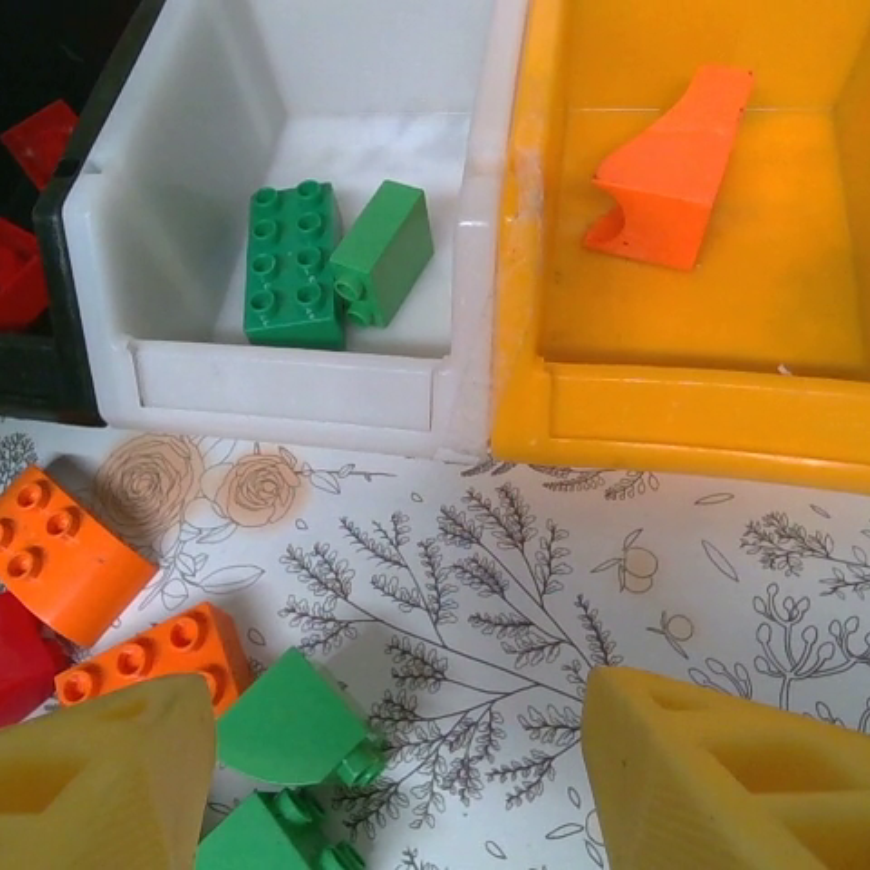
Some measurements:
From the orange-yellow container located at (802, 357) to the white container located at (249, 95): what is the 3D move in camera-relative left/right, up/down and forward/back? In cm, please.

18.5 centimetres left, 11.1 centimetres up and 5.8 centimetres forward

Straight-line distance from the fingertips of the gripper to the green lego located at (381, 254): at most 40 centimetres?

yes

